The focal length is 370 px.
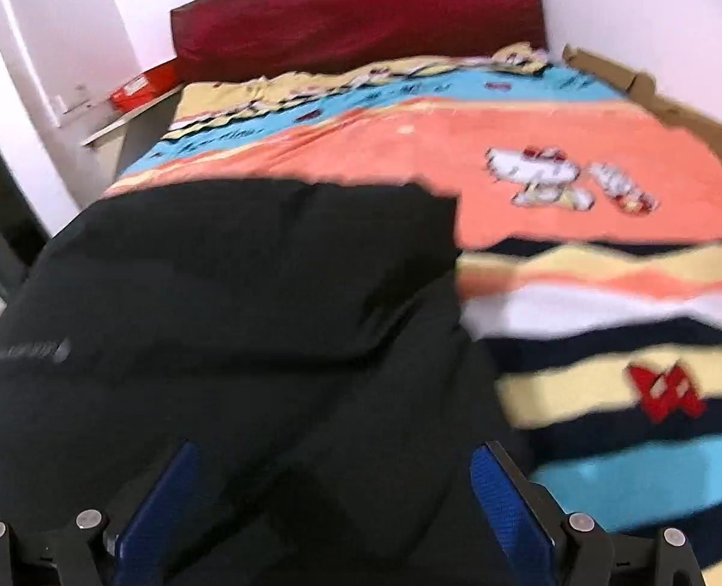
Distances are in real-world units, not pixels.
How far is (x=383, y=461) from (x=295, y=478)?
0.04m

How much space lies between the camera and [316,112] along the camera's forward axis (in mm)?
897

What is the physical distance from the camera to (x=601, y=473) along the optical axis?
0.524 feet

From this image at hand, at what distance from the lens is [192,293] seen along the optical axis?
0.17 meters

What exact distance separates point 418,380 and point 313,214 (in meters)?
0.11

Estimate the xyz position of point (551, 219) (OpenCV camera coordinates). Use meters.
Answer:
(0.212, -0.086, 0.371)

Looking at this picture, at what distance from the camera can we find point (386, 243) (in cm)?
20.6

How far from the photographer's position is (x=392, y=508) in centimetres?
12.7

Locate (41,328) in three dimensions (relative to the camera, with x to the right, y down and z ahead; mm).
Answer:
(-169, 12, 144)

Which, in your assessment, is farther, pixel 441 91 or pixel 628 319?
pixel 441 91

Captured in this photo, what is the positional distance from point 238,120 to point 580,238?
1030 mm

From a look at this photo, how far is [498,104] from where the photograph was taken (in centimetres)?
73.1

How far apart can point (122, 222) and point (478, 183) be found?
41.5 cm

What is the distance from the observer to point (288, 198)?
0.21 metres

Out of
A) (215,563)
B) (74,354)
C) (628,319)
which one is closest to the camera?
(215,563)

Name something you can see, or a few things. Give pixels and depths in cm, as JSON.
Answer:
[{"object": "blanket", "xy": [628, 269], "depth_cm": 28.1}]

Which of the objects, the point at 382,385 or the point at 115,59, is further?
the point at 115,59

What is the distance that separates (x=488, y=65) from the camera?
0.96m
